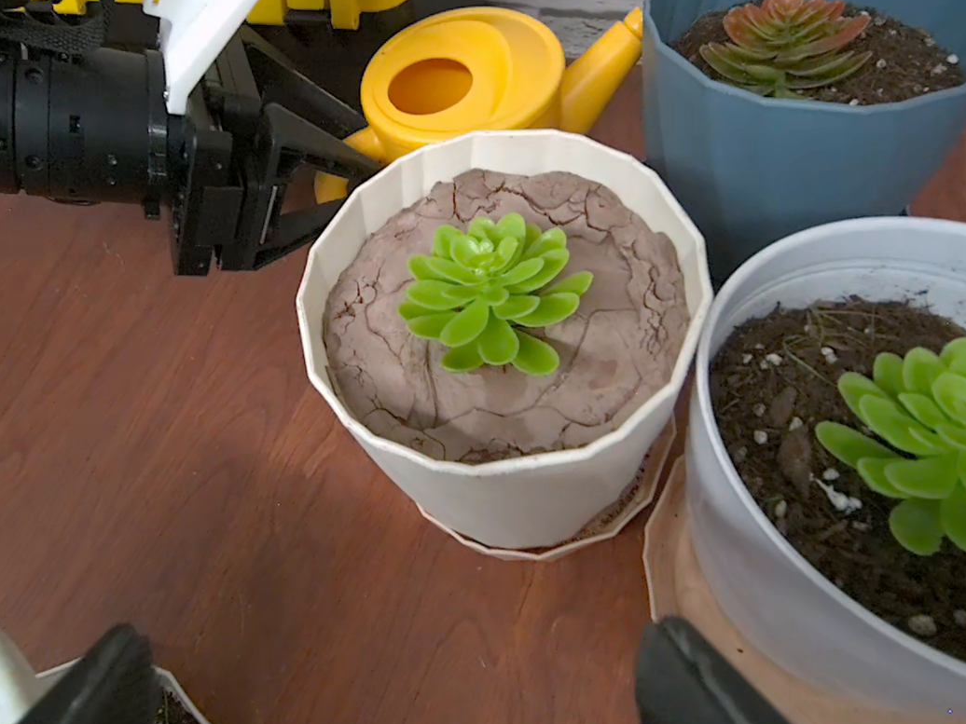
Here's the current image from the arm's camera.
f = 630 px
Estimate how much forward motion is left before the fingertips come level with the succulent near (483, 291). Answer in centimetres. 13.1
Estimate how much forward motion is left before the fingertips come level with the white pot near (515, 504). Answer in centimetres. 9.3
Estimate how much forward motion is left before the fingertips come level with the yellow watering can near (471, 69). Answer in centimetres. 24.1
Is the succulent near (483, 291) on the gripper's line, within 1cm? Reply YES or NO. NO
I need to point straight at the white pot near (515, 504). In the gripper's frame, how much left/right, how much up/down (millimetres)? right by 36; down by 58
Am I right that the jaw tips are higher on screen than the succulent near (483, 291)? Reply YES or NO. NO
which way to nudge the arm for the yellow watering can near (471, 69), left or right right
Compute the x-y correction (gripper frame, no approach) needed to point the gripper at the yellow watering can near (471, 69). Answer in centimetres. right by 3.0; up by 4.9
